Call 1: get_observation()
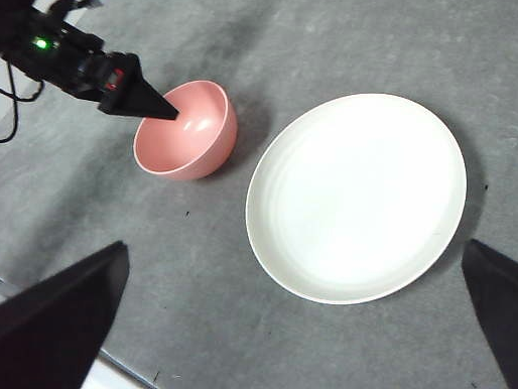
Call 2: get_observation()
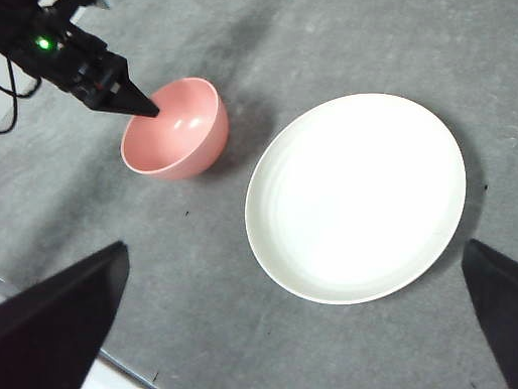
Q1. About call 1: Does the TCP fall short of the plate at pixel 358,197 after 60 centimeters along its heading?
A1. No.

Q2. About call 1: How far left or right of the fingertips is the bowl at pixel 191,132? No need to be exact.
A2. Should be 12 centimeters left.

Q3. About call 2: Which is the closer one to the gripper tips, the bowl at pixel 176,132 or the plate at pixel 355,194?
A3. the plate

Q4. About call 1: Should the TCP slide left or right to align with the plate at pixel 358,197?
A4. Pretty sure it's right.

